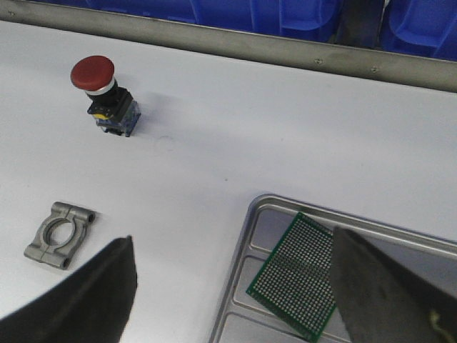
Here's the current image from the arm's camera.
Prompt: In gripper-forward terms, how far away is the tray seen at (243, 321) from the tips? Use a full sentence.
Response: Ignoring sideways offset, the tray seen at (243, 321) is ahead of the fingertips along the gripper's pointing direction by 0.105 m.

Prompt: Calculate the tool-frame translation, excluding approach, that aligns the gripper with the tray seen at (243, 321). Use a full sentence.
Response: You point straight at the tray seen at (243, 321) after moving 0.009 m to the right and 0.129 m down.

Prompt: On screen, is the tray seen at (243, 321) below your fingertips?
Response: Yes.

